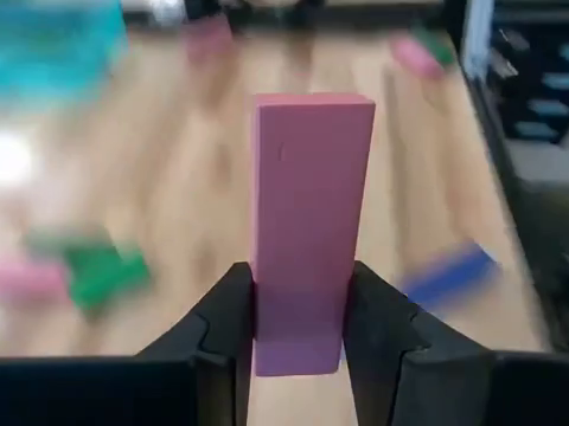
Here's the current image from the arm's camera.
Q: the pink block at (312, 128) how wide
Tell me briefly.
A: The real-world width of the pink block at (312, 128) is close to 2.3 centimeters.
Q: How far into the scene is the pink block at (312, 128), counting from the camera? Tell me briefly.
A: The pink block at (312, 128) appears at a camera distance of 7.6 centimeters.
